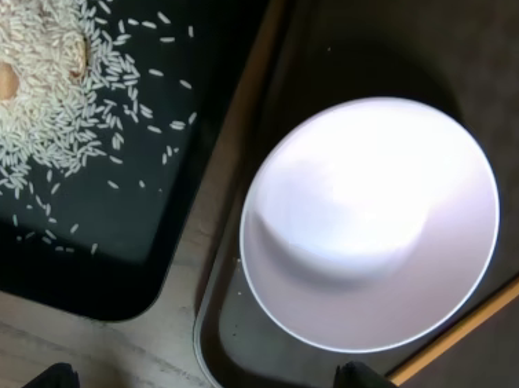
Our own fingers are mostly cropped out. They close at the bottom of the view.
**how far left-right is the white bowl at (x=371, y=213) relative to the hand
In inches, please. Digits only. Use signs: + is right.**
+3.6

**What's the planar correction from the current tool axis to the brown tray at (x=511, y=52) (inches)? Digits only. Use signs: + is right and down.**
+6.3, -2.1

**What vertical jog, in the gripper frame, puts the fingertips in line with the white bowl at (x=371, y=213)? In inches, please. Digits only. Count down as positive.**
+1.1

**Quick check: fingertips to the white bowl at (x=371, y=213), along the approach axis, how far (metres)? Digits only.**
0.150

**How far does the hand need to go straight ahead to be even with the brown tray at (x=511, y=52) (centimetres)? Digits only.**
17.6

